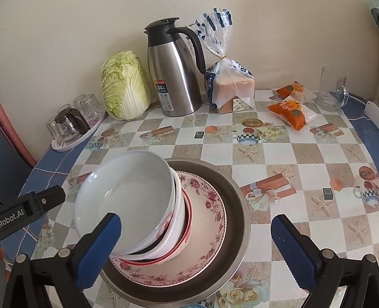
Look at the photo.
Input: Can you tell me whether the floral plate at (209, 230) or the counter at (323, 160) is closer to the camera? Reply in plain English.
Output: Checking the floral plate at (209, 230) against the counter at (323, 160), the one with less depth is the floral plate.
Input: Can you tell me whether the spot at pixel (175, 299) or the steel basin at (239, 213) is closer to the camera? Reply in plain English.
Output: Checking the spot at pixel (175, 299) against the steel basin at (239, 213), the one with less depth is the spot at pixel (175, 299).
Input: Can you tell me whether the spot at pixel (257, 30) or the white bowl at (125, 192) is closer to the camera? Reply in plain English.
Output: Checking the spot at pixel (257, 30) against the white bowl at (125, 192), the one with less depth is the white bowl at (125, 192).
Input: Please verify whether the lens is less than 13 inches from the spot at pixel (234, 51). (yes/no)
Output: No
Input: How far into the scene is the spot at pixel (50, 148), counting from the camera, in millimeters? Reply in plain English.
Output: The spot at pixel (50, 148) lies at roughly 597 millimeters from the camera.
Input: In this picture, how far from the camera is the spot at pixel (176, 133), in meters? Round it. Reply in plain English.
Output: The camera is separated from the spot at pixel (176, 133) by 0.45 meters.
